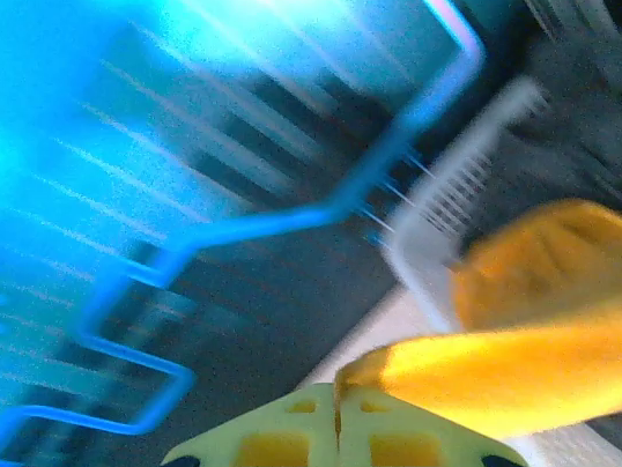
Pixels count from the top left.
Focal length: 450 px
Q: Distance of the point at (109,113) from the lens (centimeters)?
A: 36.9 centimeters.
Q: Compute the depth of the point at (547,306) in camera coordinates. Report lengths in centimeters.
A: 29.2 centimeters.
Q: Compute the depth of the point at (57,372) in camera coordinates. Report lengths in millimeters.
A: 494 millimeters.
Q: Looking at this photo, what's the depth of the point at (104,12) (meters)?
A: 0.331 meters.
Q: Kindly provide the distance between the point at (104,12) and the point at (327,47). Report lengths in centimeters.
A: 17.0 centimeters.
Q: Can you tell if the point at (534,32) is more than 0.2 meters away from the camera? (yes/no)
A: Yes.
